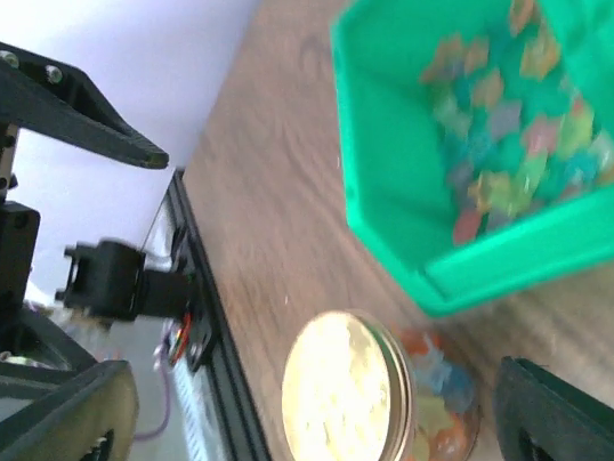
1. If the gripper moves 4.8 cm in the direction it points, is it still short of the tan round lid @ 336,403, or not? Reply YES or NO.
YES.
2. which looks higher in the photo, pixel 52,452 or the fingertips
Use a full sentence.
In the photo, the fingertips appear higher than pixel 52,452.
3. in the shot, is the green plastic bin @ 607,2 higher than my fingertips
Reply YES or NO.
YES.
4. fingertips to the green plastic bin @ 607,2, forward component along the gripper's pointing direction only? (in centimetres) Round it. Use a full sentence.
Along the gripper's pointing direction, the green plastic bin @ 607,2 lies ahead of the fingertips by 8 cm.
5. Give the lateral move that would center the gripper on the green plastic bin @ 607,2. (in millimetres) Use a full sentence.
The lateral offset of the green plastic bin @ 607,2 from the gripper fingertips is 88 mm right.
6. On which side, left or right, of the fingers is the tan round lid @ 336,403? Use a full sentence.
From the hand's current position, the tan round lid @ 336,403 is to the right.
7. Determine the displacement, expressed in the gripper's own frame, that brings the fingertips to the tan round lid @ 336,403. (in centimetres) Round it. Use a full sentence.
Measured from the fingertips in the tool frame, the tan round lid @ 336,403 lies 1 cm right, 10 cm down and 9 cm forward.
